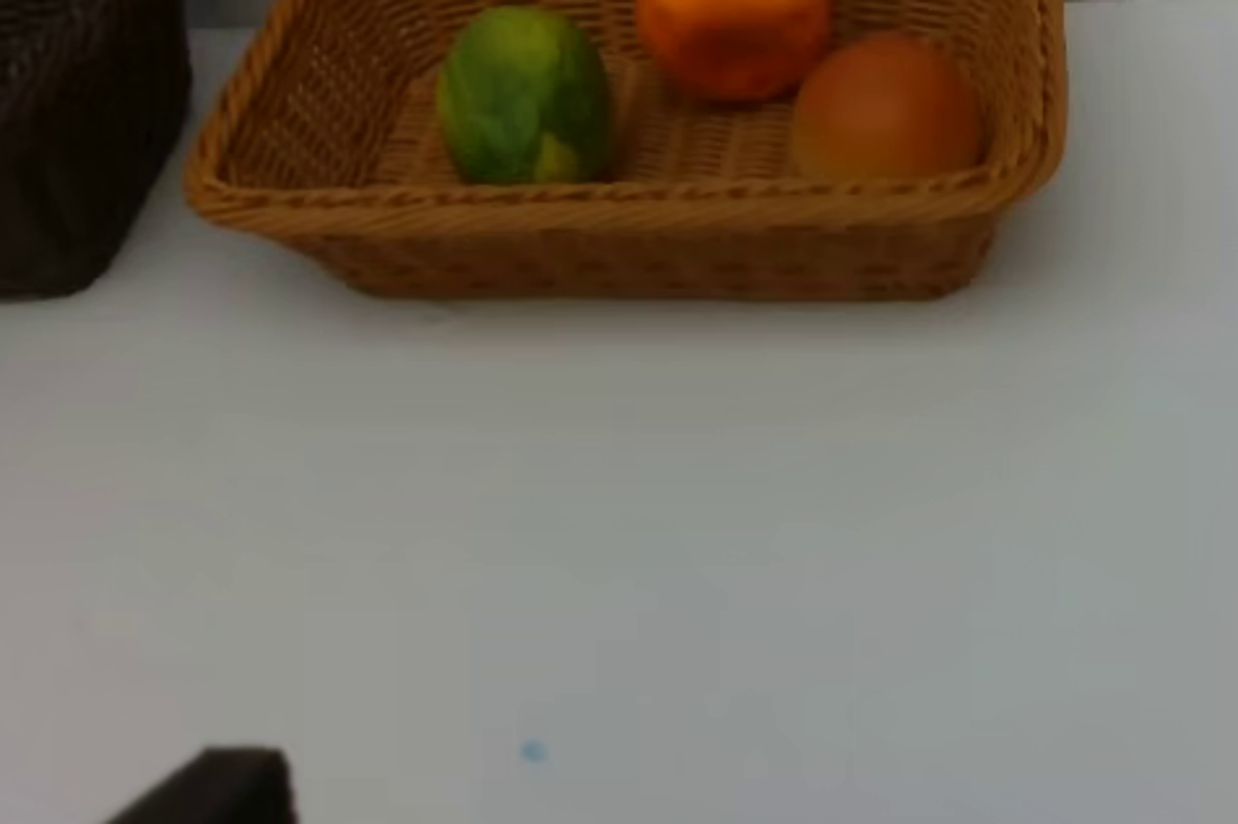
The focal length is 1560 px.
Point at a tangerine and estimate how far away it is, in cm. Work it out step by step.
Position in the image: (732, 3)
Endpoints: (635, 6), (833, 6)
Apparent size = 833 − 635 = 198 px
Actual size ≈ 7.3 cm
Distance = focal length × actual size ÷ apparent size = 1560 × 7.3 ÷ 198 = 57.5 cm
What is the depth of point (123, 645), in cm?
46.6
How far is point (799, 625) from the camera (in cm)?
45.5
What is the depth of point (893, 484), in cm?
48.8
